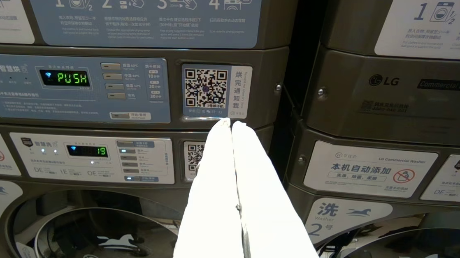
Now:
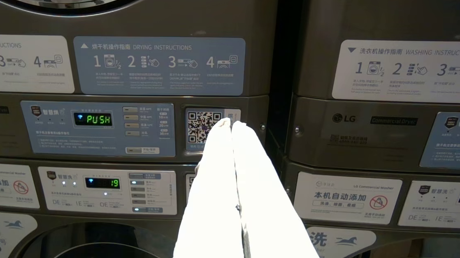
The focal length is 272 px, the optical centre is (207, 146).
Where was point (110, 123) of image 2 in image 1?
[87, 83]
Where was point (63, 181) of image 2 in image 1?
[42, 149]
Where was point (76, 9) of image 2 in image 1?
out of view
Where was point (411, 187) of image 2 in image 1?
[447, 161]
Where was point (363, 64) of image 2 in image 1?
[428, 6]
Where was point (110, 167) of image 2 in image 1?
[94, 133]
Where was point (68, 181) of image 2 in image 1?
[48, 149]
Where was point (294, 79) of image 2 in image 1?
[325, 26]
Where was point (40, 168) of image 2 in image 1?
[12, 134]
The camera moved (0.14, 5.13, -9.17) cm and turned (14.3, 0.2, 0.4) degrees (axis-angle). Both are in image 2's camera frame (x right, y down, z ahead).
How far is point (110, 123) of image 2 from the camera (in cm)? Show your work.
Same point in image 1: (87, 83)
Lens distortion: small
Corrected for the turn = (87, 83) rotated by (-14.3, -0.2, -0.4) degrees = (89, 153)
Disparity in y = 153 − 123 = 30 px
Pixels from centre = 153 − 146 = 7 px
Depth = (focal length × move down − pixels from centre × move ahead) ÷ disparity = (272 × 5.13 − 7 × (-9.17)) ÷ 30 = (1395.36 − (-64.19)) ÷ 30 = 1459.55 ÷ 30 = 48.7 cm
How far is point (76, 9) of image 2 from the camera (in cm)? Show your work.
Same point in image 1: out of view, so can't triangulate
Estimated depth ≈ 42.6 cm
